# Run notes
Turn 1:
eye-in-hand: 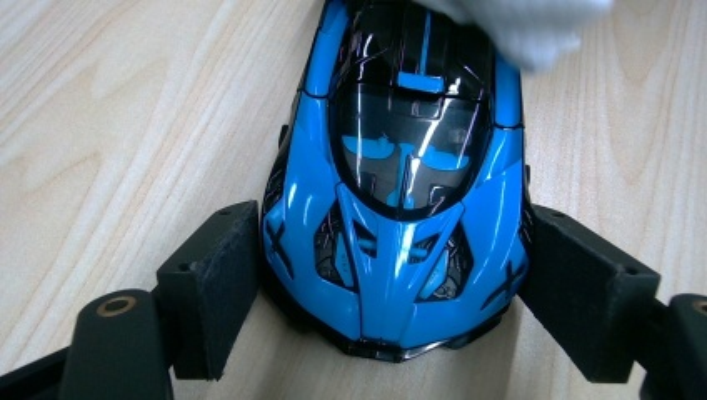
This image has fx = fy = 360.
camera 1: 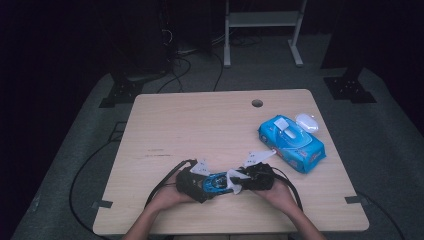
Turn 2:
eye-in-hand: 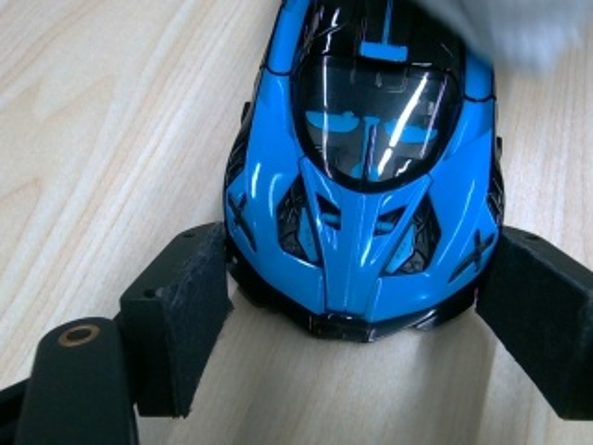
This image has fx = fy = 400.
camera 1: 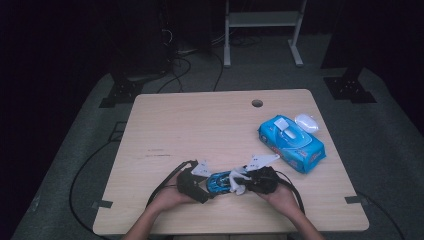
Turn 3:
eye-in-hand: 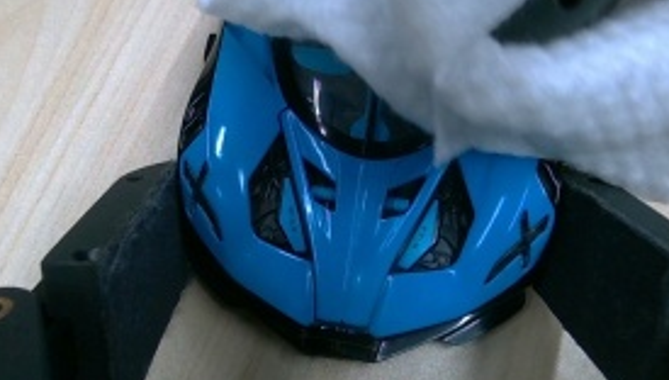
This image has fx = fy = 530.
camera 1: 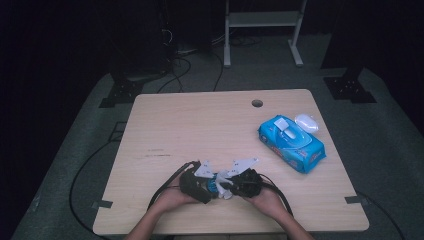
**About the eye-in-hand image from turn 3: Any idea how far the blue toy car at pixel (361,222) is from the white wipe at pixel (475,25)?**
0.033 meters.

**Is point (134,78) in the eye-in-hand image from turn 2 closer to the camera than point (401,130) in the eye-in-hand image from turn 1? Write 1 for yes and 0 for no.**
0

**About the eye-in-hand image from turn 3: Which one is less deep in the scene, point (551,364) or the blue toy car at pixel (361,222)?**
The blue toy car at pixel (361,222).

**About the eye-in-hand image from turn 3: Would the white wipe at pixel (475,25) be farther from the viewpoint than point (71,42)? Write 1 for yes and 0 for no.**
0

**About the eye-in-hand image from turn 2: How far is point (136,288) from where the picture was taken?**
0.067 meters.

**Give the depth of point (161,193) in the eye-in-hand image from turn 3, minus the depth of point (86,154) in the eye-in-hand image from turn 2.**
-0.048 meters.

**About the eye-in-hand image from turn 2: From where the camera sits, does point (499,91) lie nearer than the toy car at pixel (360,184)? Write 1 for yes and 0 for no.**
0

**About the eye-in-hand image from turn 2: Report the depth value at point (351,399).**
0.100 meters.

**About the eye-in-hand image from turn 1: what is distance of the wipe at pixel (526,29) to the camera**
0.090 meters.

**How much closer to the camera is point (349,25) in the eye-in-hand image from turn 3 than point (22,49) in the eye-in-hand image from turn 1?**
0.064 meters.

